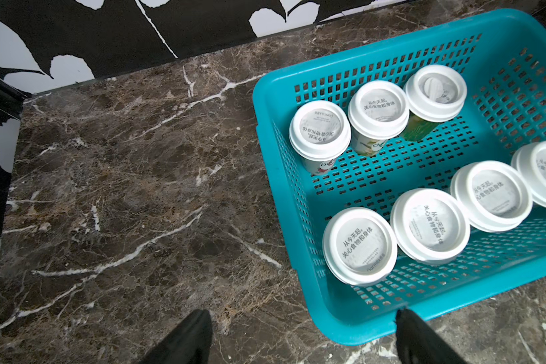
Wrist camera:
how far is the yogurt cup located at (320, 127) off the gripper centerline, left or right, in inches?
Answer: 0.8 inches to the right to line up with the yogurt cup located at (320, 127).
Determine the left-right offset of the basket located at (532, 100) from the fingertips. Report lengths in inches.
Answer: Looks like 11.3 inches to the right.
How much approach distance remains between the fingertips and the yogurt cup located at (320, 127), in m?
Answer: Approx. 0.205 metres.
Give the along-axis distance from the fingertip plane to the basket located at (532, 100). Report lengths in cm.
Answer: 23.4 centimetres more.
